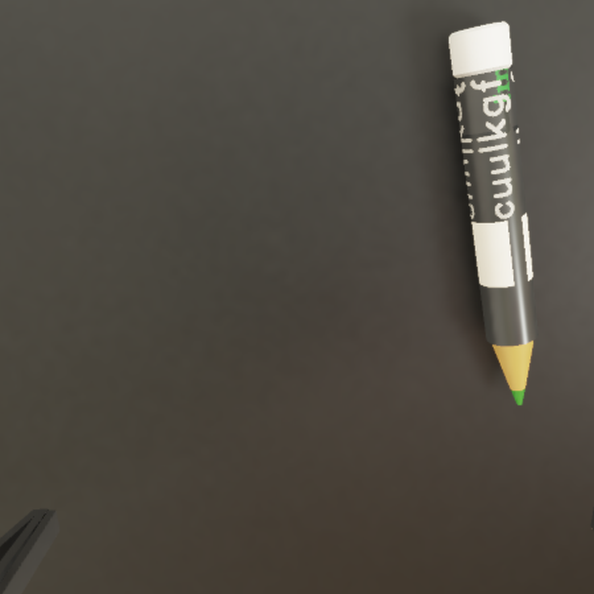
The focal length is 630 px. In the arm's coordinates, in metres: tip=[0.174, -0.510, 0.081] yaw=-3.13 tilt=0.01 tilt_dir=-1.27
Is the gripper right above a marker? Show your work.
Marker: pixel (496, 194)
Going straight down, the gripper lands at: (326, 317)
Error right in the image: about 0.054 m
Error up in the image: about 0.046 m
Image right, in the arm's axes = (cos(yaw), sin(yaw)) = (cos(-3.13), sin(-3.13)) = (-1.000, -0.012)
Image up, in the arm's axes = (-sin(yaw), cos(yaw)) = (0.012, -1.000)
Move = error right * image right + error up * image up = 0.054 * (-1.000, -0.012) + 0.046 * (0.012, -1.000) = (-0.053, -0.047) m
New position = tip + move = (0.174, -0.510) + (-0.053, -0.047) = (0.121, -0.557) m
Distance to move = sqrt((-0.053)^2 + (-0.047)^2) = 0.071 m
Lined up (within 0.02 m)? 0.071 >= 0.02, so no
